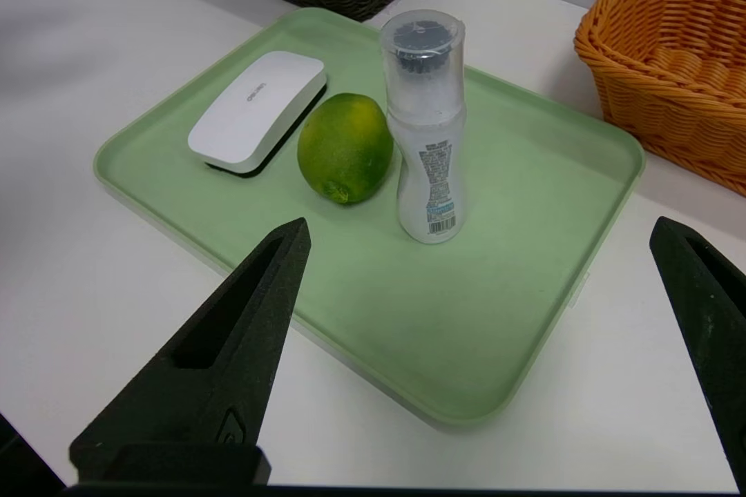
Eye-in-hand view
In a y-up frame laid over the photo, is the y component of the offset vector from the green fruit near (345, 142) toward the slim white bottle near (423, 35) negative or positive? Positive.
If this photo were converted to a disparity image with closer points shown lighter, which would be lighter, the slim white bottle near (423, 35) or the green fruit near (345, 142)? The slim white bottle.
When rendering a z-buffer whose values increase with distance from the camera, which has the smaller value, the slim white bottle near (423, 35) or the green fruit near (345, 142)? The slim white bottle.
